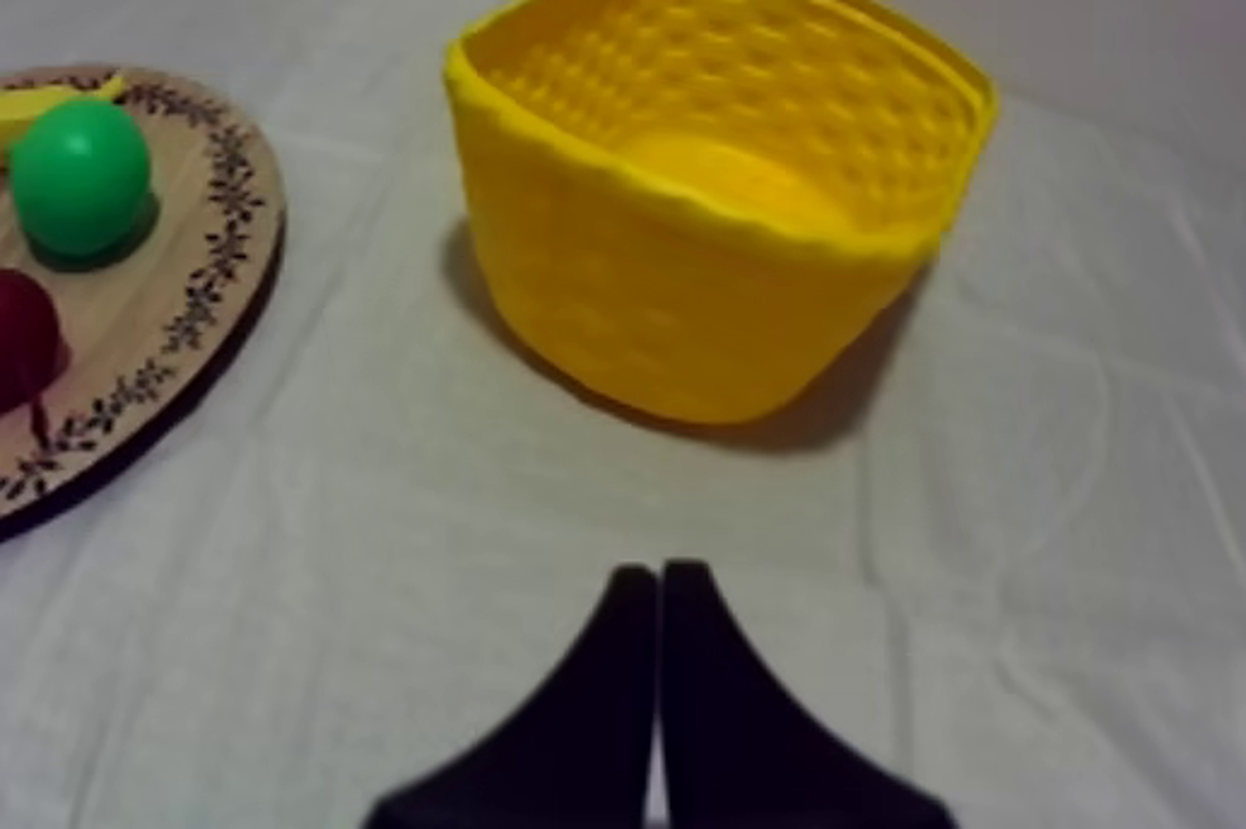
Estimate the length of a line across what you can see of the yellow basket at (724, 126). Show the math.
Real size ≈ 16.1 cm
Edge pixels: (445, 76), (916, 270)
Size in pixels = sqrt((916 - 445)^2 + (270 - 76)^2) = 509 px
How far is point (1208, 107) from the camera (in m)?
0.61
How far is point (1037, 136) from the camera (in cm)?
58.3
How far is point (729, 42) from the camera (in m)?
0.44
